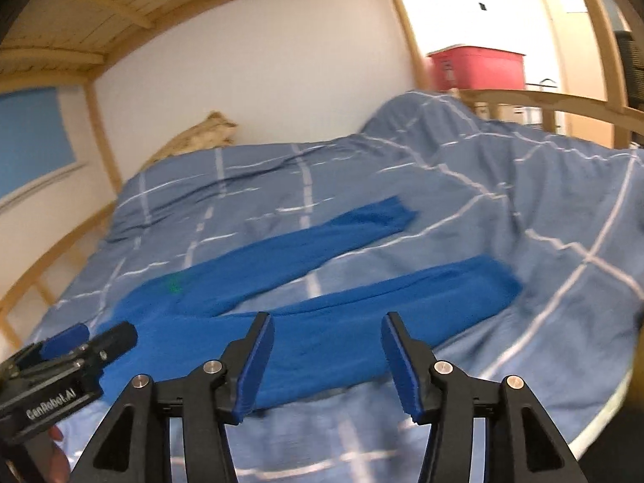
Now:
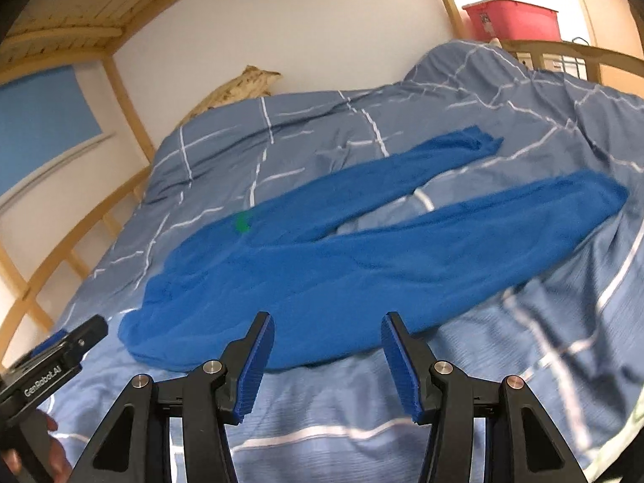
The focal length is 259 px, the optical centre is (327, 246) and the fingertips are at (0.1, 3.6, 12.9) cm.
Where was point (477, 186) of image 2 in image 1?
[368, 272]
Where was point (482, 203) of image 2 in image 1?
[359, 294]
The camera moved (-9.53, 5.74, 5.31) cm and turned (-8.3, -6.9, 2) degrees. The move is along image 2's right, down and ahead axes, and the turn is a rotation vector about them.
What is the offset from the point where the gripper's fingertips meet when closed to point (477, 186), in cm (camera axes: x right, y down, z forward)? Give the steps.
Same point in image 1: (368, 272)
Lens distortion: too large to triangulate
Estimated depth ≈ 28.0 cm
Right of the camera ≈ 18.9 cm
Down from the camera ≈ -7.6 cm
From the fingertips = (right, down, depth) - fingertips = (18.9, -7.6, 28.0) - (0.1, 3.6, 12.9) = (18.8, -11.2, 15.1) cm
Would the fingertips close on that exact spot? no
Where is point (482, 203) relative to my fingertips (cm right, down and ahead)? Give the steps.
Same point in image 1: (359, 294)
Lens distortion: too large to triangulate
Estimated depth ≈ 23.3 cm
Right of the camera ≈ 16.3 cm
Down from the camera ≈ -4.6 cm
From the fingertips = (right, down, depth) - fingertips = (16.3, -4.6, 23.3) - (0.1, 3.6, 12.9) = (16.2, -8.2, 10.4) cm
Would the fingertips close on that exact spot? no
